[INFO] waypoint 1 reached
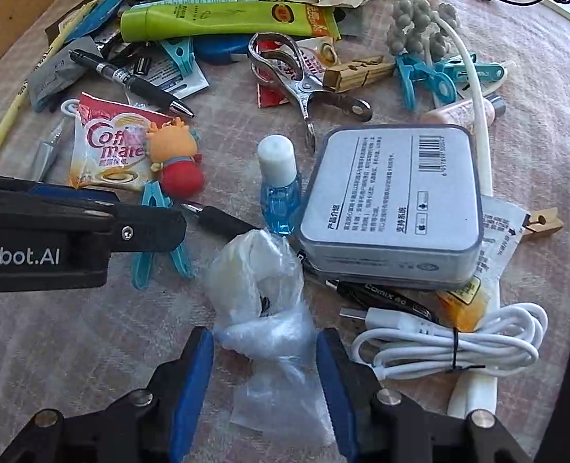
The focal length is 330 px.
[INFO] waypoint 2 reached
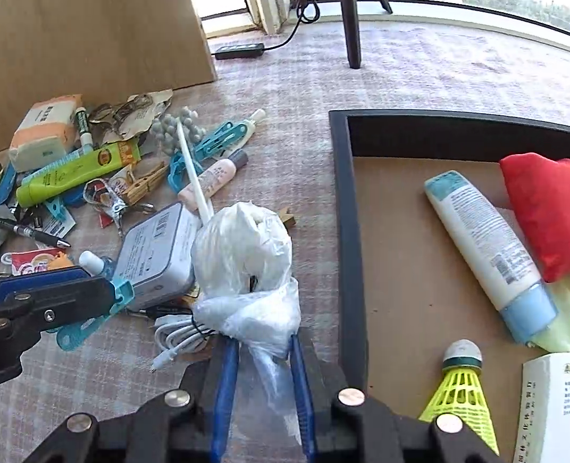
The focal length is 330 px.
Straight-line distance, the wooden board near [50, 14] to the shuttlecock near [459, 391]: 54.8 cm.
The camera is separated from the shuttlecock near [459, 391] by 14.7 cm.
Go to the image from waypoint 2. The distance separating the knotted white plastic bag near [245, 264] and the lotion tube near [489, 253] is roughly 16.8 cm.
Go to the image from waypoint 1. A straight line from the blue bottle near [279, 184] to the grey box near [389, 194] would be 4.0 cm long.
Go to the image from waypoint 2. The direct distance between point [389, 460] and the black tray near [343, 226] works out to 14.8 cm.
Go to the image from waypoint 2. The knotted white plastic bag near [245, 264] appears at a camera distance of 11.4 cm.
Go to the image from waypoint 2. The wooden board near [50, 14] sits 26.5 cm from the camera.
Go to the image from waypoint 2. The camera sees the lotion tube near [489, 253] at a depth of 18.8 cm.
